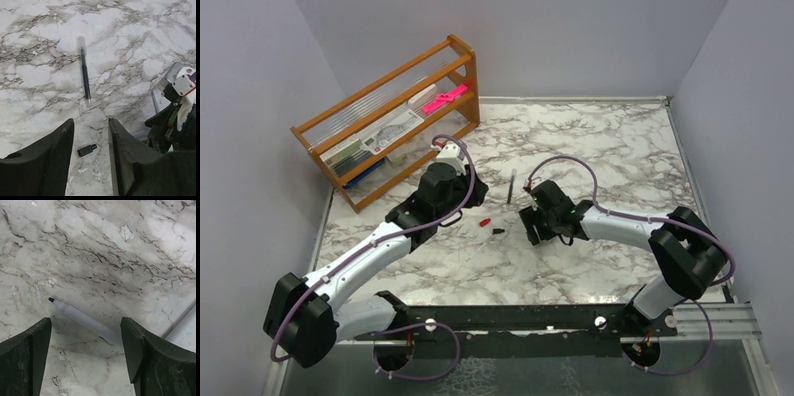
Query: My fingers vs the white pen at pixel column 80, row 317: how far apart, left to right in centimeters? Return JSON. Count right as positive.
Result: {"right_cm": -0.5}
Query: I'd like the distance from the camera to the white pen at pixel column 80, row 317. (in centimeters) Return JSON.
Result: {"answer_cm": 15.2}
